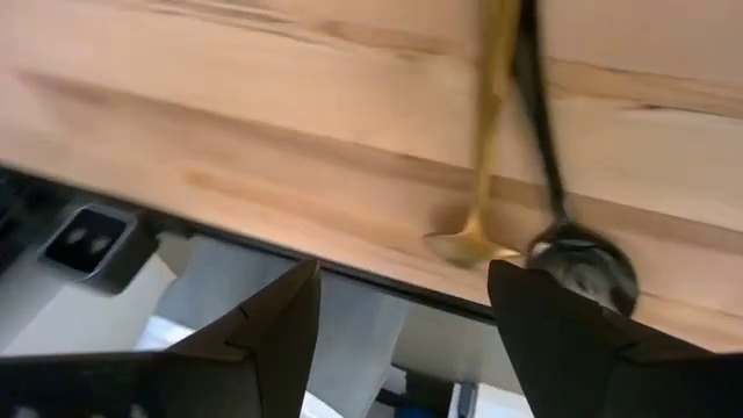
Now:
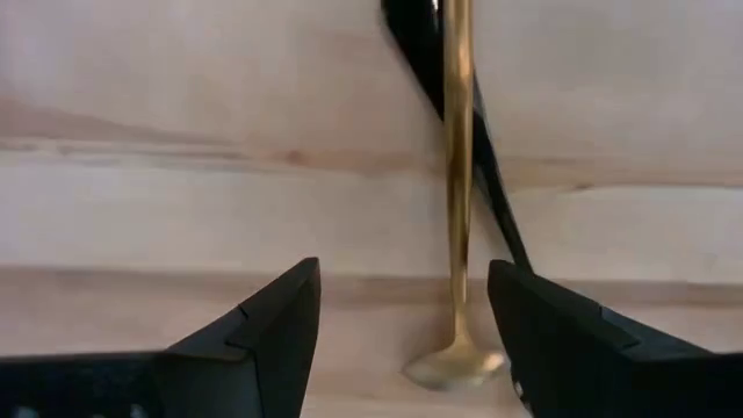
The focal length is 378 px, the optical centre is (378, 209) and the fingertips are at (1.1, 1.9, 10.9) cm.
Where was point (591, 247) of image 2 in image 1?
[639, 174]
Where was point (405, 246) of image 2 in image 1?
[434, 133]
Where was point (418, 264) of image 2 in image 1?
[447, 150]
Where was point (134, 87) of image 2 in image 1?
out of view
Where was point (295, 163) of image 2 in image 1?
[334, 33]
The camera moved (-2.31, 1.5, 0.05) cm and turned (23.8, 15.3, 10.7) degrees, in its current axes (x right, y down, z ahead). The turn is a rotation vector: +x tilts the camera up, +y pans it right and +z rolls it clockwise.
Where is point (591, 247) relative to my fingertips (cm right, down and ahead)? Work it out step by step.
In image 1: (639, 174)
Lens distortion: small
Without the rotation = (639, 174) rotated by (-23.8, -15.3, -10.7) degrees = (519, 294)
Parallax in x = 519 - 591 = -72 px
Pixels from centre = 519 - 378 = 141 px
Depth = (focal length · move right - pixels from centre · move ahead) / parallax = (378 · (-2.31) - 141 · 0.05) / (-72) = (-873.18 - 7.05) / (-72) = -880.23 / (-72) = 12.2 cm
Right of the camera = (x - centre x) · depth / focal length = (591 - 378) · 12.2 / 378 = 6.9 cm
Down from the camera = (y - centre y) · depth / focal length = (247 - 209) · 12.2 / 378 = 1.2 cm
From the fingertips = (right, down, depth) - fingertips = (6.9, 1.2, 12.2) - (1.1, 1.9, 10.9) = (5.8, -0.7, 1.3) cm
Between the fingers? no
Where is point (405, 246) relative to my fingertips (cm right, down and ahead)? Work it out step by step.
In image 1: (434, 133)
Lens distortion: small
Without the rotation = (434, 133) rotated by (-23.8, -15.3, -10.7) degrees = (331, 293)
Parallax in x = 331 - 405 = -74 px
Pixels from centre = 331 - 378 = -47 px
Depth = (focal length · move right - pixels from centre · move ahead) / parallax = (378 · (-2.31) - (-47) · 0.05) / (-74) = (-873.18 - (-2.35)) / (-74) = -870.83 / (-74) = 11.8 cm
Right of the camera = (x - centre x) · depth / focal length = (405 - 378) · 11.8 / 378 = 0.8 cm
Down from the camera = (y - centre y) · depth / focal length = (246 - 209) · 11.8 / 378 = 1.2 cm
From the fingertips = (right, down, depth) - fingertips = (0.8, 1.2, 11.8) - (1.1, 1.9, 10.9) = (-0.3, -0.7, 0.9) cm
Between the fingers? maybe
